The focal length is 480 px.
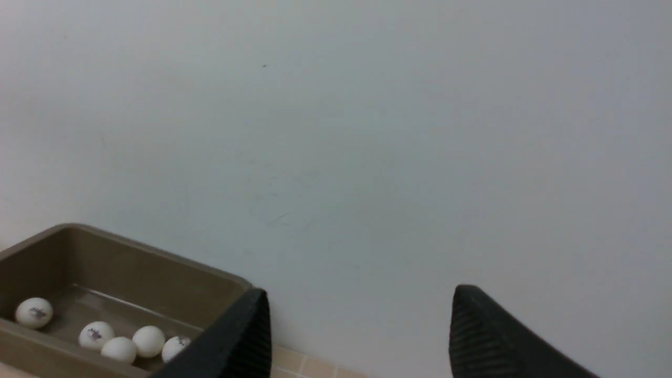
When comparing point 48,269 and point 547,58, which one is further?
point 48,269

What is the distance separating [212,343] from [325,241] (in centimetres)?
55.8

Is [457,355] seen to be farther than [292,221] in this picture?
No

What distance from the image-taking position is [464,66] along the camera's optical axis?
1.769 ft

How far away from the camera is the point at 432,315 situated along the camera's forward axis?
0.650 m

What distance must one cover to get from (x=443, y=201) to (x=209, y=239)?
13.10 inches

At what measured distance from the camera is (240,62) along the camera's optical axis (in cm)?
58.5

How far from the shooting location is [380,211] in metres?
0.615

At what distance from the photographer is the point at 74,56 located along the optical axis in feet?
2.042

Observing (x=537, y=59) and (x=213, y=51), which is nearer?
(x=537, y=59)

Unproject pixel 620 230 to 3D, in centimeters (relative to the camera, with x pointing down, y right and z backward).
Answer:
(4.0, 32.5, -56.8)

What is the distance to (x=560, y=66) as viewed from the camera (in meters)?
0.522

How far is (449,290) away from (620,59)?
13.21 inches

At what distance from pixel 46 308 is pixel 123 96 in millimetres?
290

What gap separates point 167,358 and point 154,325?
0.094 metres

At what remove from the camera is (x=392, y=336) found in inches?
26.51

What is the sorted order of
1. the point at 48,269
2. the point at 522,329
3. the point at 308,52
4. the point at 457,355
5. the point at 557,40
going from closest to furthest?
the point at 522,329 < the point at 457,355 < the point at 557,40 < the point at 308,52 < the point at 48,269

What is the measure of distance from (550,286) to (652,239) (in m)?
0.128

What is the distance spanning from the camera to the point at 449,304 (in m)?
0.641

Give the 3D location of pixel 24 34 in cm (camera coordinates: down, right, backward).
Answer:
(-21.4, -42.2, -62.4)

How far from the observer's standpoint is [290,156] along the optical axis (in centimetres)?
61.4

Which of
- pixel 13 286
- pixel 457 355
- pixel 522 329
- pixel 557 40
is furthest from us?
pixel 13 286

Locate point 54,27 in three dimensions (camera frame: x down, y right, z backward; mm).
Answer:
(-218, -374, -613)
